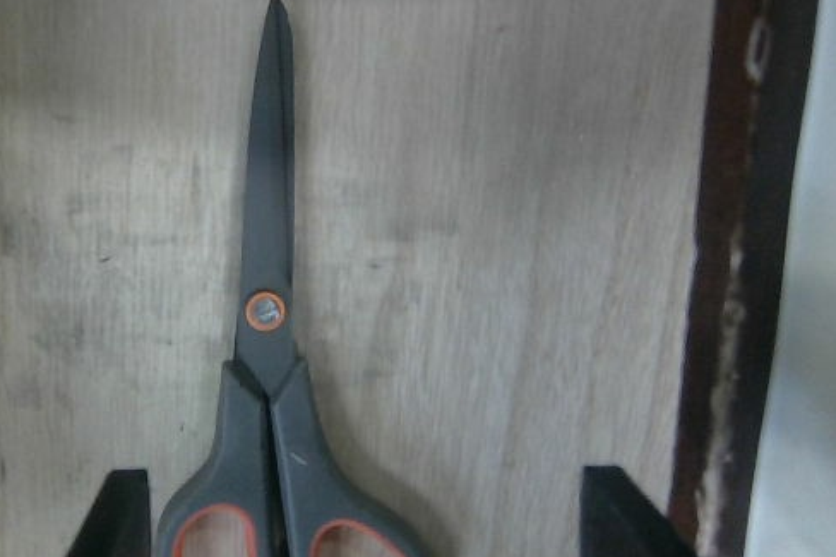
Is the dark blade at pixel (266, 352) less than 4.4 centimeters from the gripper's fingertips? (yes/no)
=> No.
